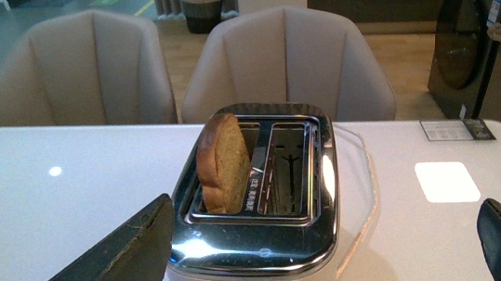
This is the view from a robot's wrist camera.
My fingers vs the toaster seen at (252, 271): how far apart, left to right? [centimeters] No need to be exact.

It comes to 4 centimeters left.

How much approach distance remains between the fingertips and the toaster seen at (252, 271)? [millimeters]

105 millimeters forward.

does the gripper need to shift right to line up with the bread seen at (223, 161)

no

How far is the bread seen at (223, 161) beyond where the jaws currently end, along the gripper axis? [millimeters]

204 millimeters.

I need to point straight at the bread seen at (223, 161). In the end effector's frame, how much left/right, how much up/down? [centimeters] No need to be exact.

Go 7 centimeters left and 13 centimeters down.

